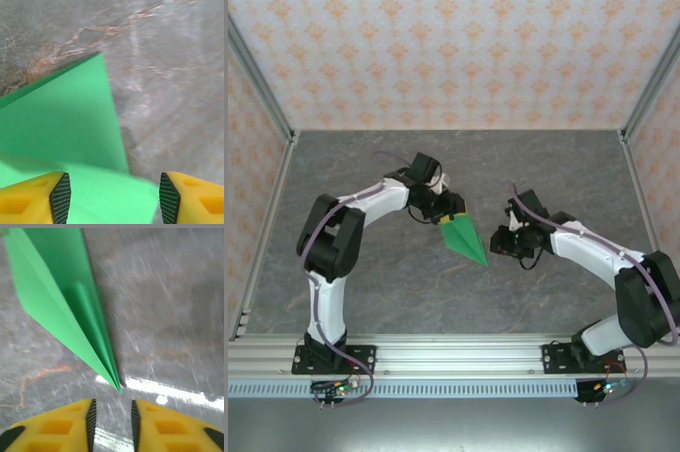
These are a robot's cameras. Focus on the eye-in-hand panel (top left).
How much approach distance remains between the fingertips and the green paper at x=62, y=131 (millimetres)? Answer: The green paper at x=62, y=131: 33 millimetres.
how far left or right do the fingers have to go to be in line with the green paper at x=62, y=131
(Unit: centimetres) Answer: 2.8 centimetres left, roughly.
